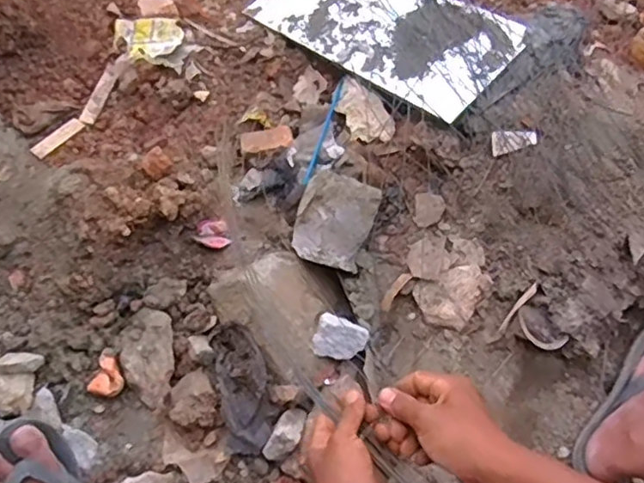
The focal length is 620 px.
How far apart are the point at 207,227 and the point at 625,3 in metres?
0.844

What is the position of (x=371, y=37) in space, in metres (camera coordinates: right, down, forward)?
(0.089, -0.367, 1.089)

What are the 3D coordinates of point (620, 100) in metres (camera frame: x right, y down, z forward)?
(0.472, -0.223, 0.939)

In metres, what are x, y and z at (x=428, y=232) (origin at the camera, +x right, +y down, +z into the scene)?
(0.167, -0.014, 0.964)

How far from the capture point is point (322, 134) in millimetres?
1015

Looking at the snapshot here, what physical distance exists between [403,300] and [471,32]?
480mm

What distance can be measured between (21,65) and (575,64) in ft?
3.083

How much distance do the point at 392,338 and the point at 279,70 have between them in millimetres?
527

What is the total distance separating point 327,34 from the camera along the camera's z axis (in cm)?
111.8

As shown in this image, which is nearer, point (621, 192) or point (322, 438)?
point (322, 438)

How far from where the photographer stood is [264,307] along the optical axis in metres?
0.893

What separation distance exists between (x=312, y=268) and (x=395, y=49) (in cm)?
41.3

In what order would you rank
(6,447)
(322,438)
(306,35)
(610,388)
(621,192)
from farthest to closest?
(306,35), (610,388), (621,192), (6,447), (322,438)

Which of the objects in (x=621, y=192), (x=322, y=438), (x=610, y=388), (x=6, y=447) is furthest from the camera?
(x=610, y=388)

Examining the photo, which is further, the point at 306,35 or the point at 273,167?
the point at 306,35

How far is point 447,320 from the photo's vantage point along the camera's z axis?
0.922 meters

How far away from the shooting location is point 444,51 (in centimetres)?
103.0

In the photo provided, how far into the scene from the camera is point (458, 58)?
1.012 metres

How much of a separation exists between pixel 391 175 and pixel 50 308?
55.0 centimetres

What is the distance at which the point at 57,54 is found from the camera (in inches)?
43.29

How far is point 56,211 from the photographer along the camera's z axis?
0.953m

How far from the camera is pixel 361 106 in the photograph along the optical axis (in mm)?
1050
